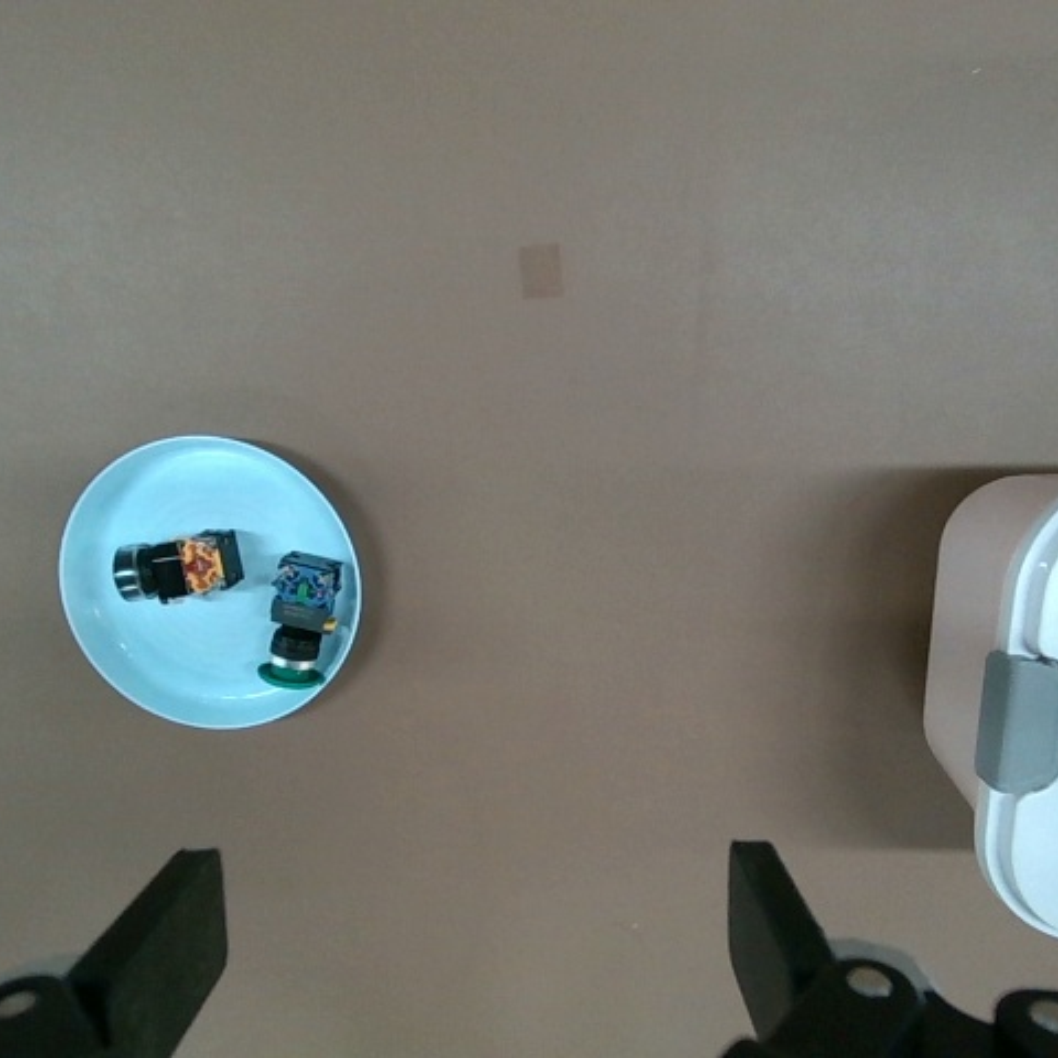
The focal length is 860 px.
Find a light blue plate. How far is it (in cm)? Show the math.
Pixel: (184, 660)
Edge pixels: (60, 583), (360, 583)
Size in the image = 360 − 60 = 300 px
Actual size ≈ 18.4 cm
Distance = focal length × actual size ÷ size in the image = 860 × 18.4 ÷ 300 = 52.7 cm
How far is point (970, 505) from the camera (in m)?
0.483
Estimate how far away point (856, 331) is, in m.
0.497
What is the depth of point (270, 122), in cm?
47.9
